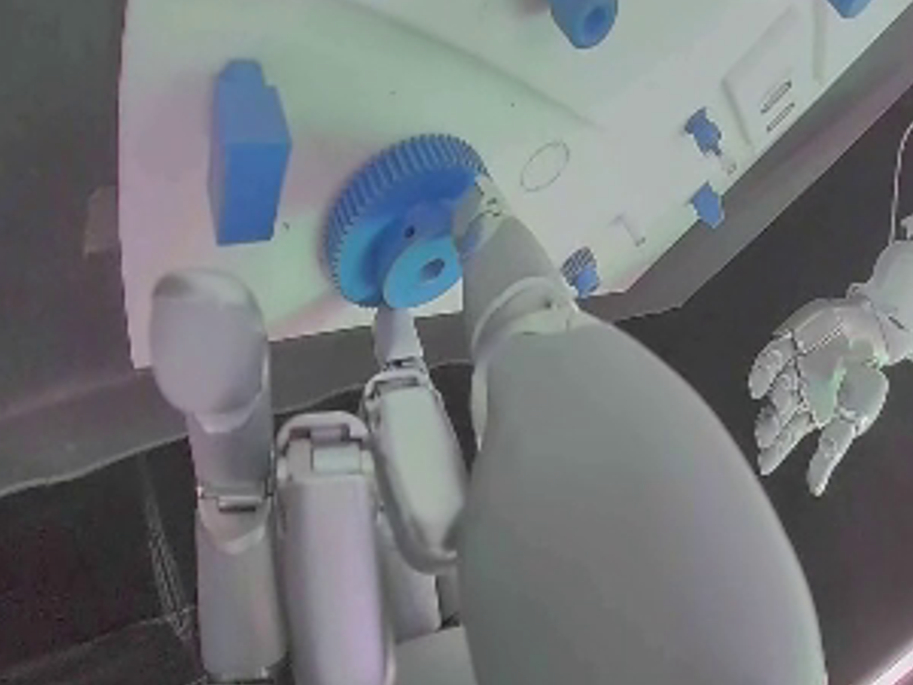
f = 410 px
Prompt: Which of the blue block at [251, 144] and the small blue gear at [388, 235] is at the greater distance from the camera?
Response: The small blue gear.

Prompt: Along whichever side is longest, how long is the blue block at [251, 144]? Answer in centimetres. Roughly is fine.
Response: 3 cm.

